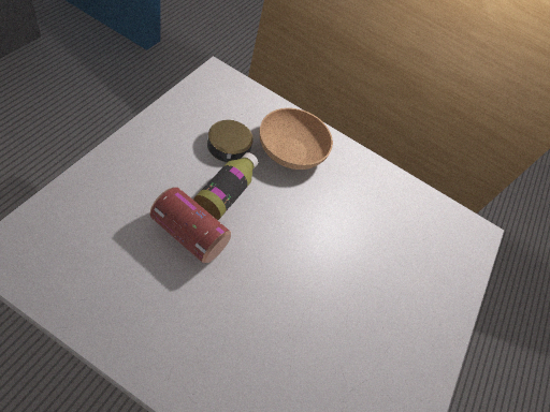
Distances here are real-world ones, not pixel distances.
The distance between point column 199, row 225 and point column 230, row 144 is 8 inches.
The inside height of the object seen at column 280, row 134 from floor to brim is 2 inches.
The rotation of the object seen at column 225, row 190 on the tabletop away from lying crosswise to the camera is 59°.
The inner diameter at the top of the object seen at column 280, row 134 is 5 inches.
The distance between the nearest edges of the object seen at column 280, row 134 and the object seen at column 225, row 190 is 1 inch.
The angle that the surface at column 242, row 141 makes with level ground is 1°.
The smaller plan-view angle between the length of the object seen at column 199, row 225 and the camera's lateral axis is 39°.
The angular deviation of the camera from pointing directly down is 36°.
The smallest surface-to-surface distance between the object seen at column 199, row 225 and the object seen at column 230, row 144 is 5 inches.
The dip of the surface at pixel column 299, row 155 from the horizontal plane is 1°.
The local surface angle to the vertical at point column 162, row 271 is 90°.
